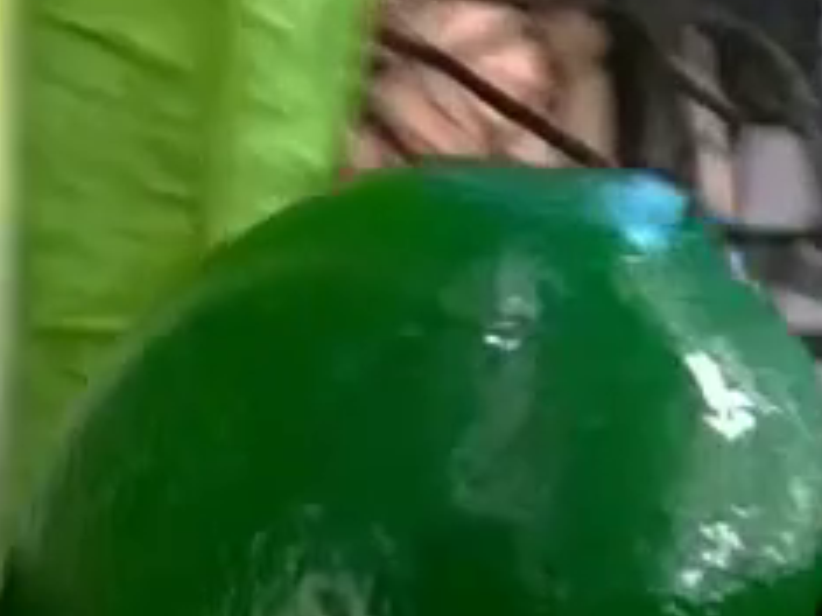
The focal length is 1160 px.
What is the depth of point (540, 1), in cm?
29.5
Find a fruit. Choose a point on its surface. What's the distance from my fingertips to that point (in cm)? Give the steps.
Where the fingertips would meet: at (425, 611), depth ≈ 10.9 cm
Fruit: at (417, 586), depth ≈ 7.9 cm
Forward = object depth − fingertip depth = 7.9 − 10.9 = -3.0 cm
Right of the fingertips ≈ -0.3 cm
Down from the fingertips ≈ -0.7 cm
Distance = √(forward² + right² + down²) = √((-3.0)² + (-0.3)² + (-0.7)²) = 3.1 cm
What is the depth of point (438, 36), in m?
0.276
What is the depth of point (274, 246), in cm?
8.8
